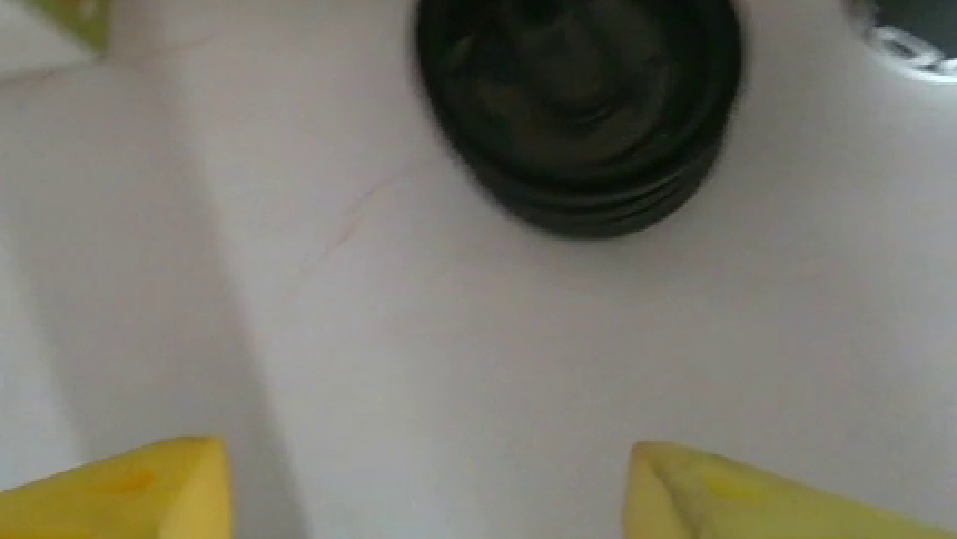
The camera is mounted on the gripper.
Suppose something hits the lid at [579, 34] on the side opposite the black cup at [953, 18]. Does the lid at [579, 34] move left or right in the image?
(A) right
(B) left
(A) right
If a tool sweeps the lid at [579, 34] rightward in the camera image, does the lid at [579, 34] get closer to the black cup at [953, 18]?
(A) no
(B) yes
(B) yes
